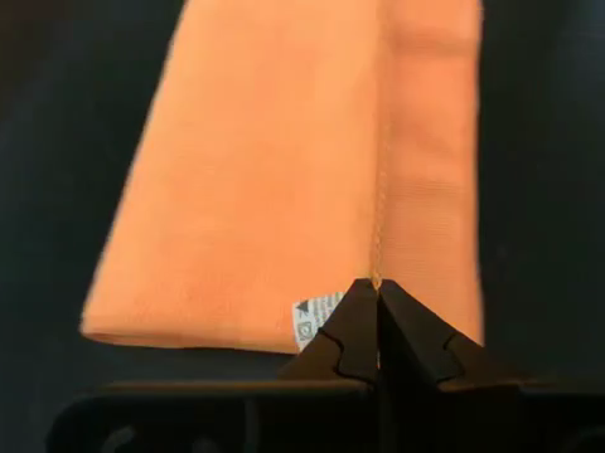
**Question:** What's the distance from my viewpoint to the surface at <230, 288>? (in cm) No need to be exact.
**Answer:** about 15 cm

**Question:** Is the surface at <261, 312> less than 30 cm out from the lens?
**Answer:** yes

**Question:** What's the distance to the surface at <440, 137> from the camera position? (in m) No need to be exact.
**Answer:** about 0.18 m

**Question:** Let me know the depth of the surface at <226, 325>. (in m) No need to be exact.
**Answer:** about 0.15 m

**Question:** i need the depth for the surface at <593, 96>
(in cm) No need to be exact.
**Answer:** about 20 cm

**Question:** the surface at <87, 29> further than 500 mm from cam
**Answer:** no

